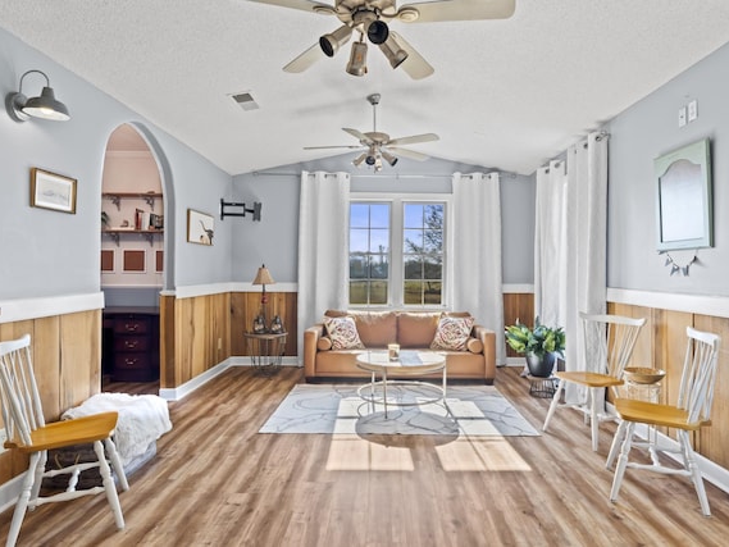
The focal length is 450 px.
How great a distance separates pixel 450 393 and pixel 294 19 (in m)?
3.66

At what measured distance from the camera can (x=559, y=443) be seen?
11.0 feet

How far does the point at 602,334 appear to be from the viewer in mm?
3536

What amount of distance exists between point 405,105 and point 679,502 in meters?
3.65

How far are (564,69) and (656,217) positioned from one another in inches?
49.7

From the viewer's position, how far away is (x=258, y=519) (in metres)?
2.38

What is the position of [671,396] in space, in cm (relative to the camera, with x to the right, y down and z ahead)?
(217, 87, 313)

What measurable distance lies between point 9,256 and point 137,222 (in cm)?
304

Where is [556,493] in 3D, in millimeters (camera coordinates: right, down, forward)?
(1119, 1280, 2599)

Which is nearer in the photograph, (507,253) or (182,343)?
(182,343)

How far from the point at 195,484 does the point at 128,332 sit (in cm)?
291

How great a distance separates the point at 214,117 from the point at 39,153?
163 centimetres

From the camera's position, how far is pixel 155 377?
17.1ft

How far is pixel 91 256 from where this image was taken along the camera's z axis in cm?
338

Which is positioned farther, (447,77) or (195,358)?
(195,358)

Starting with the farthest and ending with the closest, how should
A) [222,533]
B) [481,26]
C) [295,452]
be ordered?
[295,452], [481,26], [222,533]

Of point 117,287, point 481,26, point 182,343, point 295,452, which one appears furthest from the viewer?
point 117,287

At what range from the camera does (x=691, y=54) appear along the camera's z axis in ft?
9.03

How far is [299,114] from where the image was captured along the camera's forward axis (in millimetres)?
4379

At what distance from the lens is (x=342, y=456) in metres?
3.17

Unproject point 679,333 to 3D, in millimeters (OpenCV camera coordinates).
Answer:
(2163, 413, 3035)

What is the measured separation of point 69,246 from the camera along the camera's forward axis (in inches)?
124
